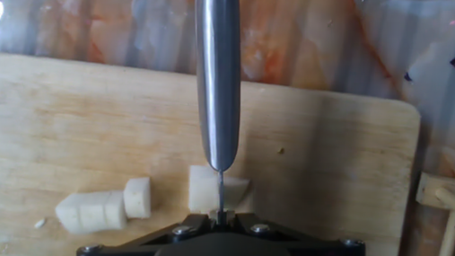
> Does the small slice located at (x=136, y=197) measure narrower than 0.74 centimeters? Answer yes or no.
No.
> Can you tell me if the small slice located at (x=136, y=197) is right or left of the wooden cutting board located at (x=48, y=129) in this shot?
Right.
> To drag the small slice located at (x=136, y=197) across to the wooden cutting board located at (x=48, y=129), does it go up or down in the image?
Up.
